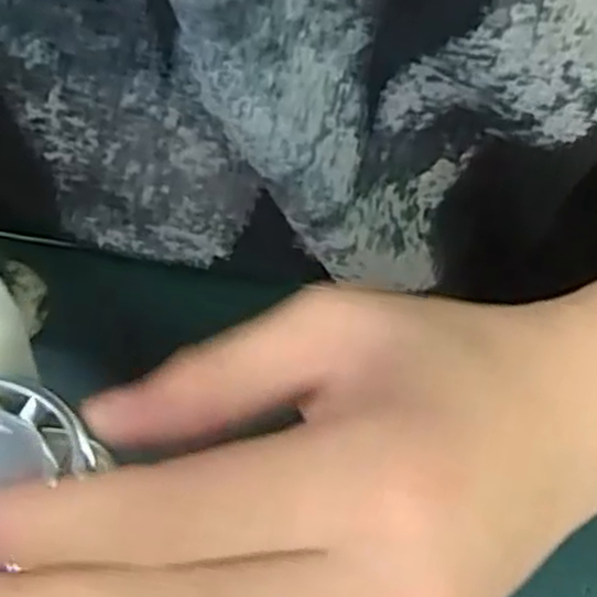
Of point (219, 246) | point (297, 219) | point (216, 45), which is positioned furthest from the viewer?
point (219, 246)

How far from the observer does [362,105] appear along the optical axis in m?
0.268

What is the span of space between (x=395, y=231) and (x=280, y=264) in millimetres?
52

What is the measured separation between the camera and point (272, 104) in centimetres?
23.8

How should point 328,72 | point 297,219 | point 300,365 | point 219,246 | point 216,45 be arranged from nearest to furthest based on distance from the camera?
point 300,365
point 216,45
point 328,72
point 297,219
point 219,246

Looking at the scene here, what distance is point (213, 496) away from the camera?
144 mm

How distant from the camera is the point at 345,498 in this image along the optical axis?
143mm

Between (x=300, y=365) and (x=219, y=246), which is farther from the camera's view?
(x=219, y=246)

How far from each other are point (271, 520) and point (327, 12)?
0.485 feet

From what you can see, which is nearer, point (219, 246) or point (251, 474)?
point (251, 474)

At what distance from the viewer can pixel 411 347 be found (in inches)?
6.83

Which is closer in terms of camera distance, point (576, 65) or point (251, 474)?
point (251, 474)

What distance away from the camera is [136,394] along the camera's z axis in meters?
0.176

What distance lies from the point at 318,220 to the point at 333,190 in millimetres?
11

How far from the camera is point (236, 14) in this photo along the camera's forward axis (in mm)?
216

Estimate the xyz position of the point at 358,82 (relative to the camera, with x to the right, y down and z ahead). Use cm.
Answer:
(1.8, -6.5, 26.1)

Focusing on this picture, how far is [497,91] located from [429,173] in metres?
0.063

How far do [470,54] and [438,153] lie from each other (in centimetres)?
7.0

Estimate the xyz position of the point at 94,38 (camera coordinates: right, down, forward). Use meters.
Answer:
(-0.061, -0.077, 0.255)

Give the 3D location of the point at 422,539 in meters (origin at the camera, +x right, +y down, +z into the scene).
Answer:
(0.022, 0.043, 0.147)

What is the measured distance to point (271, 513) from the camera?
0.143m

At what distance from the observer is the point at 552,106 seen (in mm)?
244

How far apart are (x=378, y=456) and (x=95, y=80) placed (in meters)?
0.177
